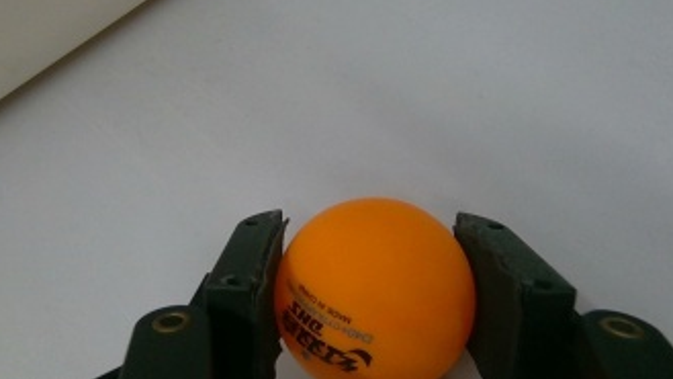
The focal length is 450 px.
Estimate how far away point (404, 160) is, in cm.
13.3
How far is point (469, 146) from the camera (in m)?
0.132
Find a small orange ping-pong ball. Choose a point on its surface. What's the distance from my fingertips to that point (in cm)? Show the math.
Where the fingertips would meet: pixel (359, 238), depth: about 11.2 cm
Small orange ping-pong ball: pixel (373, 296), depth: about 6.2 cm
Forward = object depth - fingertip depth = 6.2 - 11.2 = -5.0 cm
Right of the fingertips: about -0.2 cm
Down from the fingertips: about 0.5 cm
Distance = sqrt(forward^2 + right^2 + down^2) = sqrt((-5.0)^2 + (-0.2)^2 + 0.5^2) = 5.0 cm
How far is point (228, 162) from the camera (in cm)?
14.0
